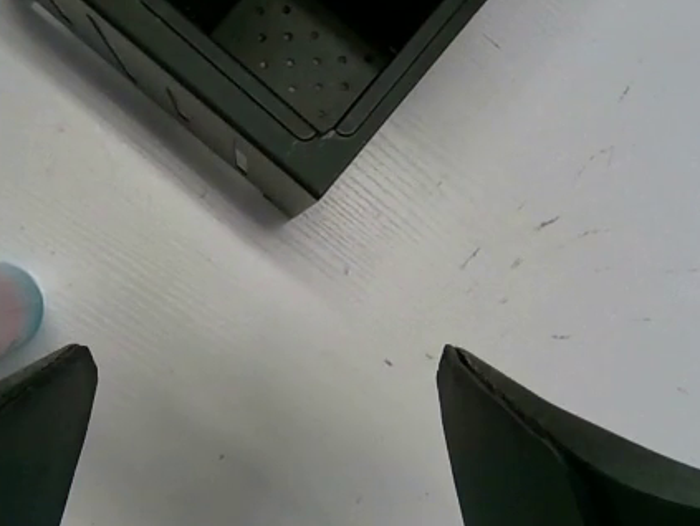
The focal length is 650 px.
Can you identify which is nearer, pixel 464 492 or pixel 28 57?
pixel 464 492

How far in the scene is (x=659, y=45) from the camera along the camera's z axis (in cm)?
35.7

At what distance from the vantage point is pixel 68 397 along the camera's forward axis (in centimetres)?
12.8

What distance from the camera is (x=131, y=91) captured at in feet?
1.035

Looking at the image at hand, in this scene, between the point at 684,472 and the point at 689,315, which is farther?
the point at 689,315

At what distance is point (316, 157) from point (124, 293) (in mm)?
163

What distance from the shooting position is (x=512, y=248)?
0.348m

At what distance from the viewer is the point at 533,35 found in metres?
0.346

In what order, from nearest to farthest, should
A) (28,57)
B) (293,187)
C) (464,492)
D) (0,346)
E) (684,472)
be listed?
1. (684,472)
2. (464,492)
3. (293,187)
4. (0,346)
5. (28,57)

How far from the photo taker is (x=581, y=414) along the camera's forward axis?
1.170ft

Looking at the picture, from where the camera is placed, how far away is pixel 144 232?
31.8cm

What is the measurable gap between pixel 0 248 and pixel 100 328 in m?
0.063

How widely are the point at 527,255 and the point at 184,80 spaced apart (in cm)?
21.6

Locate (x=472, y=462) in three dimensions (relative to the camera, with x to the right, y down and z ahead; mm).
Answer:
(23, 38, 125)

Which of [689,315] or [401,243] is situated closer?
[401,243]

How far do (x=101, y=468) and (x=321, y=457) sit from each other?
11.3 cm

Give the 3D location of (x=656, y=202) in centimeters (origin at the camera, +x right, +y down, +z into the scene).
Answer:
(16.2, -3.2, 36.0)

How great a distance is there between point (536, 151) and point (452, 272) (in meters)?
0.077

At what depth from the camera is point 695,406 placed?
366mm

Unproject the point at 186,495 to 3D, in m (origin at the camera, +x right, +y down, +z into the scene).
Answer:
(-0.085, 0.120, 0.324)

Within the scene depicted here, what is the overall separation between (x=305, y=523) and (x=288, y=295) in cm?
12.1

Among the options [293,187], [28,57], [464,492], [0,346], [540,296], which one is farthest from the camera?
[540,296]

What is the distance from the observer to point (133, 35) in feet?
0.629
